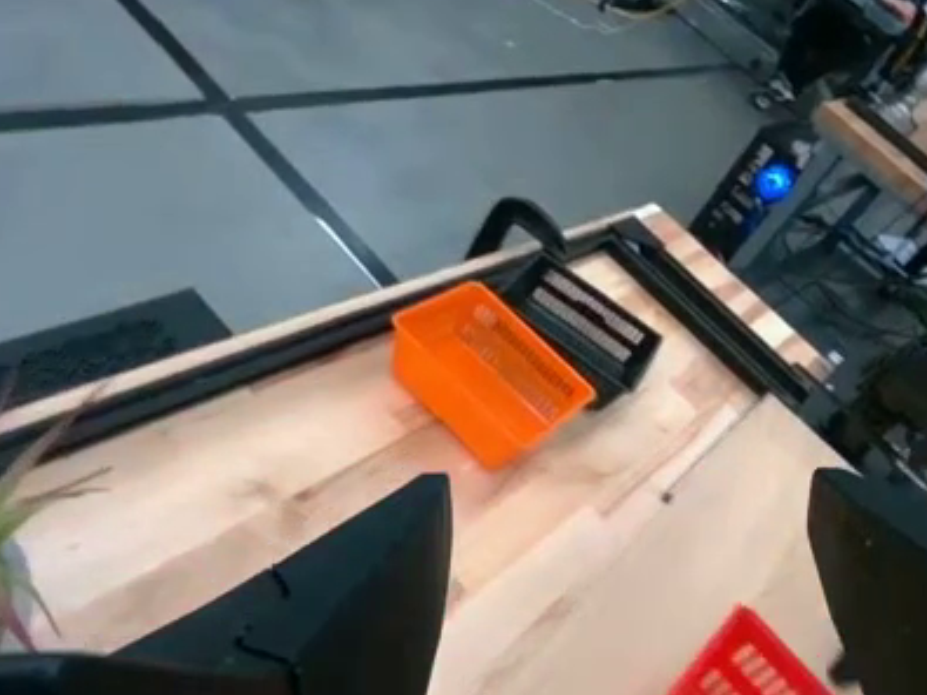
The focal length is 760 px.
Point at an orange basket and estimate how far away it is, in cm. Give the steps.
Position in the image: (468, 343)
Edges: (417, 306), (545, 434)
Span in pixels = √((545 - 417)² + (434 - 306)²) = 181 px
Actual span ≈ 15.4 cm
Distance = focal length · actual span / span in pixels = 760 · 15.4 / 181 = 64.7 cm
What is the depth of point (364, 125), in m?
2.46
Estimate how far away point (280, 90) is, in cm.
236.6
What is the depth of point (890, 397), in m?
0.81
